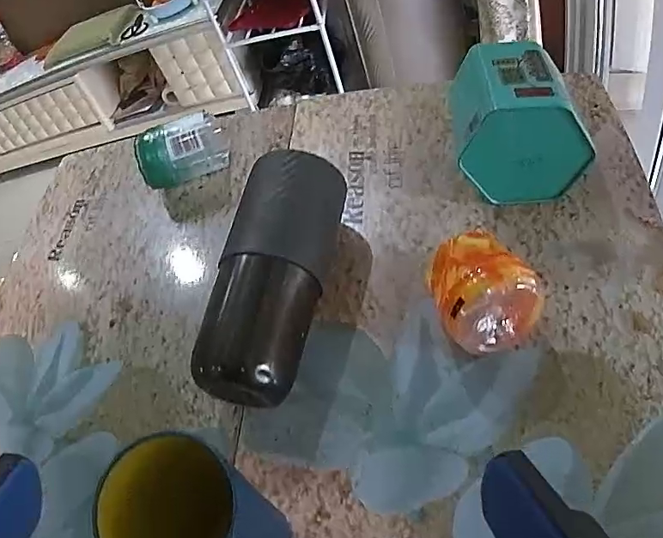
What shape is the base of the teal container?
Its base is a hexagon.
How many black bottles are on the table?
There is one black bottle on the table.
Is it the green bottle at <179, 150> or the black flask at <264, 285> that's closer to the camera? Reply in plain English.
The closer one is the black flask.
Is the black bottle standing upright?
No, it's lying on its side.
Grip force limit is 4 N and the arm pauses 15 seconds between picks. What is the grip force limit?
The grip force limit is 4 N.
